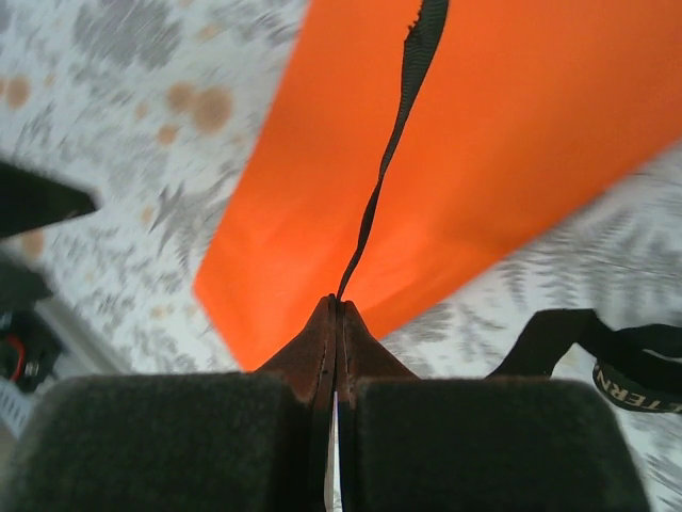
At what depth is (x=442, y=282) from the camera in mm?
283

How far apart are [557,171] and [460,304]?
11.2cm

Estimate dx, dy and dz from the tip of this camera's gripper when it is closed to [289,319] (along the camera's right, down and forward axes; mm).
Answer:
(-38, 29, 164)

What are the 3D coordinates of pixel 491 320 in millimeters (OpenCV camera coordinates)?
(107, 47, 300)

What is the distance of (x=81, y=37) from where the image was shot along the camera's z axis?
459 mm

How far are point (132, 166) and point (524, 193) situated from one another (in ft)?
1.211

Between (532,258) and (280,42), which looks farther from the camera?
(280,42)

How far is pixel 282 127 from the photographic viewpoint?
1.038ft

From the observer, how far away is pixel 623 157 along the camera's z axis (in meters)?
0.249

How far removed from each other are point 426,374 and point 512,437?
0.297m

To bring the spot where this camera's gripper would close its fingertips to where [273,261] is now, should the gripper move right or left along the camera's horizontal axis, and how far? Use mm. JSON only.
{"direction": "left", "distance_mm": 51}

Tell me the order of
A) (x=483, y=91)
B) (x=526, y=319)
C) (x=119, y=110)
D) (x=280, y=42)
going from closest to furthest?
(x=483, y=91)
(x=526, y=319)
(x=280, y=42)
(x=119, y=110)

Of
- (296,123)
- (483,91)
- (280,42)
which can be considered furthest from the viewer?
(280,42)

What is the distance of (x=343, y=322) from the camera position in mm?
117

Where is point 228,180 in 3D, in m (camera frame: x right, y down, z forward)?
(-0.105, -0.067, 0.382)

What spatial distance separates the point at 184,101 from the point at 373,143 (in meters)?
0.221

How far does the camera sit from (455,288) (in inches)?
11.32

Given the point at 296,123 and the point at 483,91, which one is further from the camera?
the point at 296,123

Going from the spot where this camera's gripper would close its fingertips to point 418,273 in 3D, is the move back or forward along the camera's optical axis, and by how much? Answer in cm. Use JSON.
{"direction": "forward", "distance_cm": 13.2}

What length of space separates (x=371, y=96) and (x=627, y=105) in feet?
0.510

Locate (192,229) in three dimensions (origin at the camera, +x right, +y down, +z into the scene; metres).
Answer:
(-0.142, -0.023, 0.393)

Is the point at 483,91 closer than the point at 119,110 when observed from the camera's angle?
Yes

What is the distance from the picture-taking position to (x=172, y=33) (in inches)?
16.36

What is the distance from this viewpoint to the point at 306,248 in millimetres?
306

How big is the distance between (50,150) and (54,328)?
197mm

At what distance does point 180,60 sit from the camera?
0.410 meters

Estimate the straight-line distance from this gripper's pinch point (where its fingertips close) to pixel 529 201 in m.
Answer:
0.170
